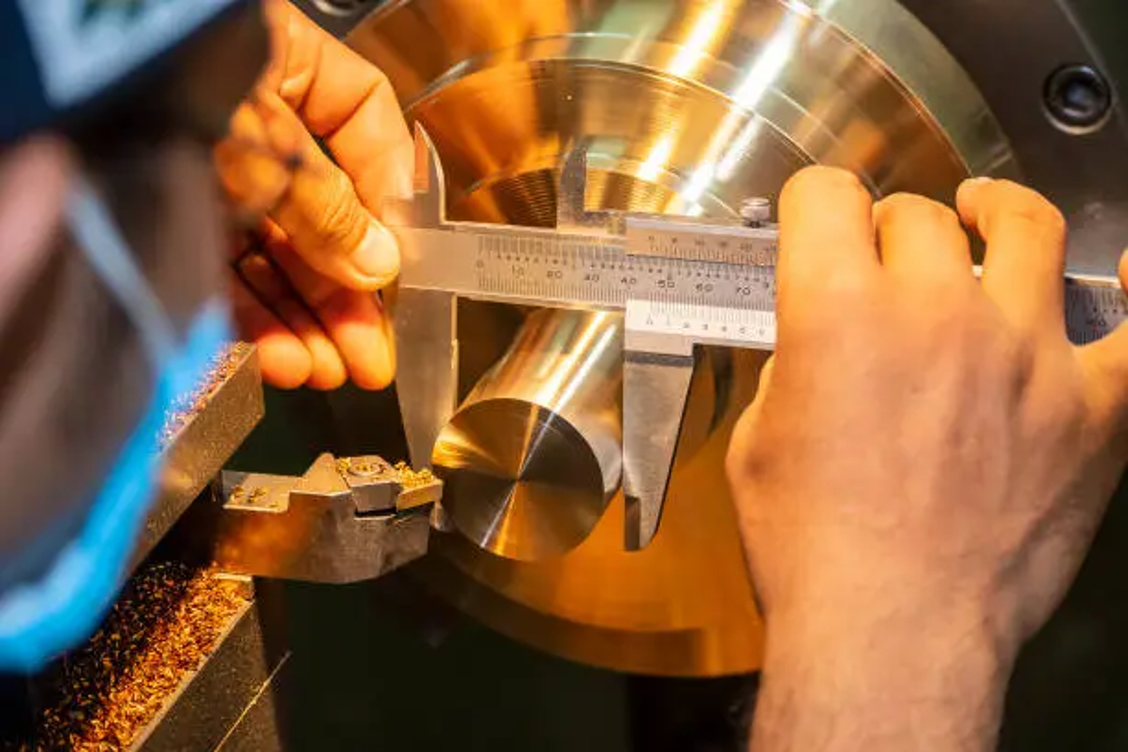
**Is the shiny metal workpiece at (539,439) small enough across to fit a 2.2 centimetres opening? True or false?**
false

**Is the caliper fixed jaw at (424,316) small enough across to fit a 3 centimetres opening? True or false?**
true

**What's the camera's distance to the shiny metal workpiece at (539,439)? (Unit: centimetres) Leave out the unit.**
45.8

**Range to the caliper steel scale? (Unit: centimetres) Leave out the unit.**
46.4

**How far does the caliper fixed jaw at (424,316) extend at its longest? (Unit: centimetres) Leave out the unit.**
9.4

